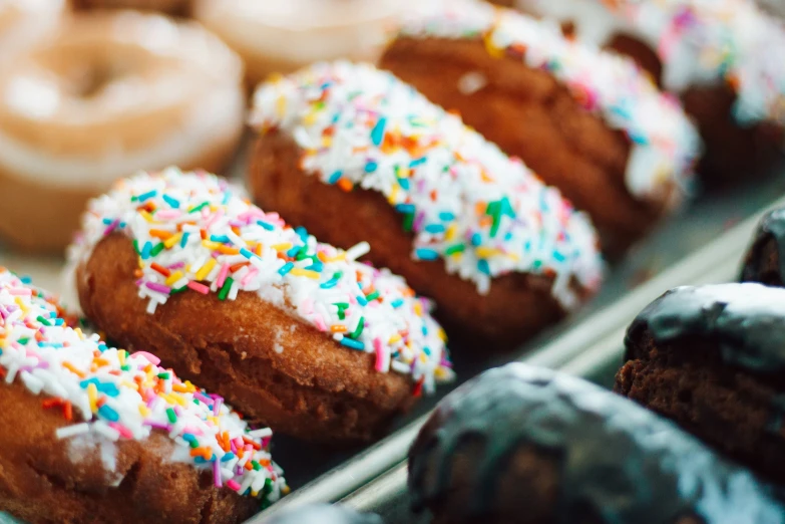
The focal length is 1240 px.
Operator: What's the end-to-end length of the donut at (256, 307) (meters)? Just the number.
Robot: 0.085
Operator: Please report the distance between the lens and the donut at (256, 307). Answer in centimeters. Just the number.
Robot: 26.8
